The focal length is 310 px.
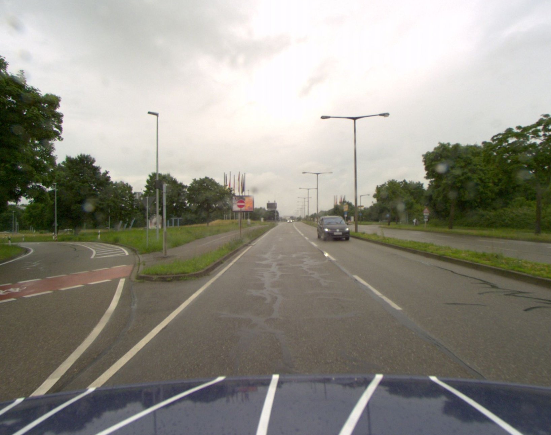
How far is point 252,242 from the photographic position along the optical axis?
21.9 meters

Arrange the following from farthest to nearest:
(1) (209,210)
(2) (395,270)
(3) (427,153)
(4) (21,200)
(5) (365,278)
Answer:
(1) (209,210) > (3) (427,153) > (4) (21,200) > (2) (395,270) > (5) (365,278)

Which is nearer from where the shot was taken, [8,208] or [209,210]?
[8,208]

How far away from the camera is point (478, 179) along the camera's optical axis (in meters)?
31.0

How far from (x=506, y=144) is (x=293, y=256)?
22.2 metres

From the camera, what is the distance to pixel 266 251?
1546 cm

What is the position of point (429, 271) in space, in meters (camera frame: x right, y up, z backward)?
(4.47, -1.59, -8.85)

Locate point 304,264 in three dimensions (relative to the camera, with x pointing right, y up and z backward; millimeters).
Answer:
(1037, -1721, -11018)

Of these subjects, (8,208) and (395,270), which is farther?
(8,208)

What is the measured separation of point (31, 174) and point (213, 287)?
24718mm

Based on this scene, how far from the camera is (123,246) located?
2348 centimetres

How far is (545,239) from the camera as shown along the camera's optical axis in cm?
2071

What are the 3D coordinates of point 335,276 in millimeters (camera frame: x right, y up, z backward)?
(1675, -1663, -8509)

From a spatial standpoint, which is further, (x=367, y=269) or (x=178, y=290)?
(x=367, y=269)

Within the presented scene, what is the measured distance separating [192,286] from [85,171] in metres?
56.8

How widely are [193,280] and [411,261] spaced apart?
750 centimetres

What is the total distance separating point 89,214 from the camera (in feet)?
190

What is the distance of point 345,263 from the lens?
430 inches

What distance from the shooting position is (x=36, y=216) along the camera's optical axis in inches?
3088

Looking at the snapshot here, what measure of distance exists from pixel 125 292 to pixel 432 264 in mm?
9230

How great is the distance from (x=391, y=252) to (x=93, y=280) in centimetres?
1171

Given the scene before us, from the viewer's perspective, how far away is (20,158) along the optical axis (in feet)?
51.7

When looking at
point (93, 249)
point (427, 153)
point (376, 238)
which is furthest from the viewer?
point (427, 153)
